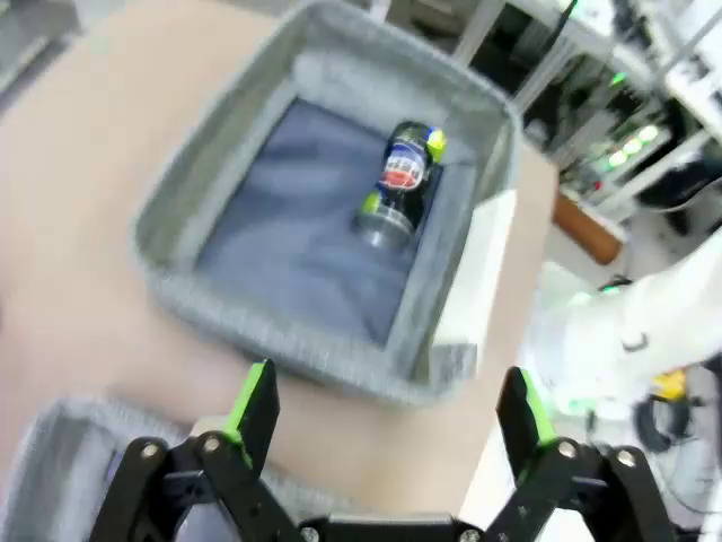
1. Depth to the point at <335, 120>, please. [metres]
0.381 metres
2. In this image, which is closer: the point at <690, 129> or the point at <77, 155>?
The point at <77, 155>
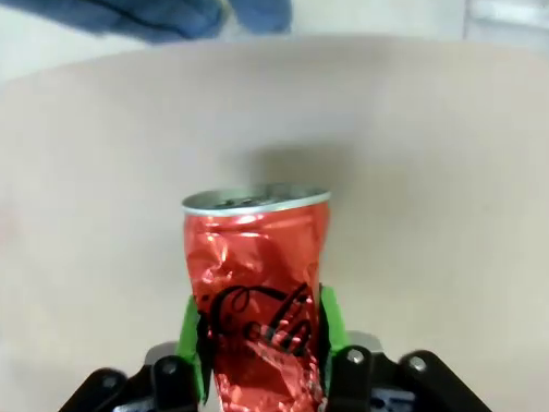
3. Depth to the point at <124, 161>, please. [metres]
0.222 metres
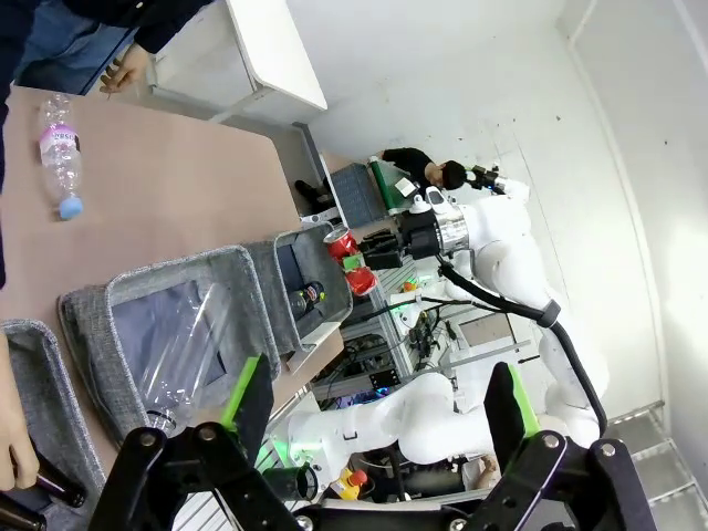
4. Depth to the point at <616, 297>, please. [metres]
2.906 metres
